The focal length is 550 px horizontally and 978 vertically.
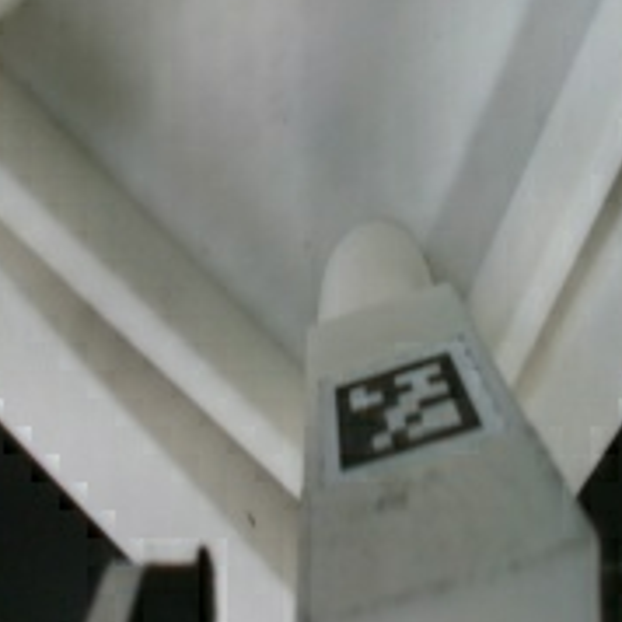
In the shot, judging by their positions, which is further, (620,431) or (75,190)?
(620,431)

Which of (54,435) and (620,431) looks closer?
(54,435)

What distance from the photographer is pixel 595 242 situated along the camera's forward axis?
0.402 ft

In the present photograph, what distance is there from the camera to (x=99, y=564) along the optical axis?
178 millimetres

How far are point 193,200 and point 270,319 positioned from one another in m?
0.028

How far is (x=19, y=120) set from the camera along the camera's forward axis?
0.451ft

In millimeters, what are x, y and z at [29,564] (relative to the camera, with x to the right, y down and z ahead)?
(-88, 45, 179)

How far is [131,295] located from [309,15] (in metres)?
0.058

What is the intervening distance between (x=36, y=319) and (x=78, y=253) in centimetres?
1.3

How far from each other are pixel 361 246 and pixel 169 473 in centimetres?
5.9

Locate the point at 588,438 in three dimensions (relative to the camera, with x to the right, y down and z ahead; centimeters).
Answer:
(6.8, 1.8, 13.2)

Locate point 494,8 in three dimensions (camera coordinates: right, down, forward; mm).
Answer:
(46, -43, 136)

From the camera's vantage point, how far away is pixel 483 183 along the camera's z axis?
146mm

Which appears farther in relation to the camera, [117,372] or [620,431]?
[620,431]

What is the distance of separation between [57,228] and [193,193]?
0.034m

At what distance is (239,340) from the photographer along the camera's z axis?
14.8cm

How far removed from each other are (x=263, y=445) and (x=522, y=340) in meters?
0.064

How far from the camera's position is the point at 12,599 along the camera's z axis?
0.182m

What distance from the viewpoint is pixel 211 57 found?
142mm

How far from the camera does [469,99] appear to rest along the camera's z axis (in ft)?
0.464

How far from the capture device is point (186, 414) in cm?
13.8
